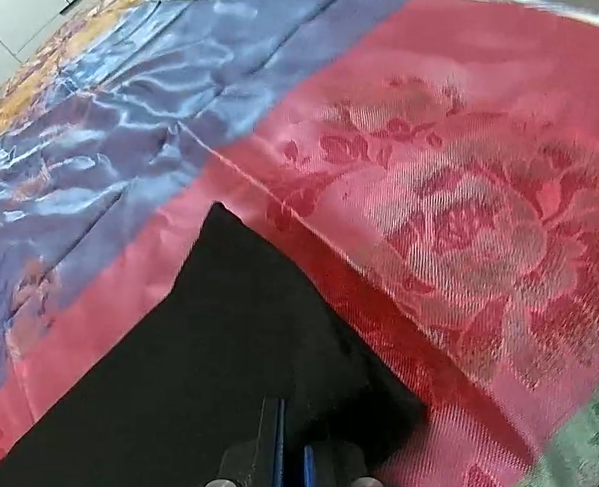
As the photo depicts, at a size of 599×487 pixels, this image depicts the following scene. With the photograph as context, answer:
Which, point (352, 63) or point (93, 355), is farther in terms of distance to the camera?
point (352, 63)

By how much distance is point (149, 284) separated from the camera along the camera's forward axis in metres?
0.227

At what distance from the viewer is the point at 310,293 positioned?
0.154 metres

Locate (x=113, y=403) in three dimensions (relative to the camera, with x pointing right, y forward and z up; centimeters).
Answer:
(-9.2, 17.5, -7.6)

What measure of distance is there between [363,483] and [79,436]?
172mm

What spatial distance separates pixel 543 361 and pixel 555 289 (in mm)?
25

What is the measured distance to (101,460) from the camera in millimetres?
159

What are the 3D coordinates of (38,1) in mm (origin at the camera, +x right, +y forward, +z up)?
(-1299, 1512, 1313)

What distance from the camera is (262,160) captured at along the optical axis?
0.781 ft

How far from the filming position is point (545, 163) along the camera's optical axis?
14.2cm

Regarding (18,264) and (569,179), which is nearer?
(569,179)

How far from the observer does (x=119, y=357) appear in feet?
0.627

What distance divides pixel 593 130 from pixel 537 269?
73 mm

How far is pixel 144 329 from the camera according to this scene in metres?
0.193

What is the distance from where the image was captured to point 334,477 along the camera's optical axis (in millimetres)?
76

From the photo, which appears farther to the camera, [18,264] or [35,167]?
[35,167]

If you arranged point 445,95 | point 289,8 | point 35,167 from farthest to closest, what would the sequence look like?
point 35,167 → point 289,8 → point 445,95

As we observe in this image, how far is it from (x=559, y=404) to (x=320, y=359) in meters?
0.080

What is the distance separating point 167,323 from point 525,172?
6.83 inches

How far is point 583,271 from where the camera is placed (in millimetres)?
113

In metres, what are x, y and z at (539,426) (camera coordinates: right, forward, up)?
(0.074, 0.099, -0.052)

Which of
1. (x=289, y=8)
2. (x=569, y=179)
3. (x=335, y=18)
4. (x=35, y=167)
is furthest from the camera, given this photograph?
(x=35, y=167)

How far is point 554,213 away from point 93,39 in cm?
89.1
